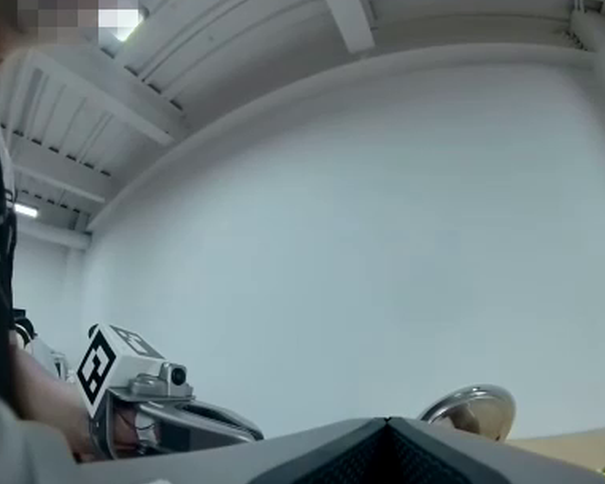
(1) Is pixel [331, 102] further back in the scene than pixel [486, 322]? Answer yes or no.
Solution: yes
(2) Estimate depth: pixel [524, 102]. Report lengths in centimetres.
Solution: The camera is separated from pixel [524, 102] by 82.4 centimeters.
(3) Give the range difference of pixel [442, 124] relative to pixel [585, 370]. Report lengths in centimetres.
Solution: Compared with pixel [585, 370], pixel [442, 124] is farther from the lens by 68.6 centimeters.
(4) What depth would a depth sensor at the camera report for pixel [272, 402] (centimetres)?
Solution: The z-distance from the camera to pixel [272, 402] is 105.8 centimeters.
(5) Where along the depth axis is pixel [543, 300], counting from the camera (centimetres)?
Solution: The range from the camera to pixel [543, 300] is 52.9 centimeters.
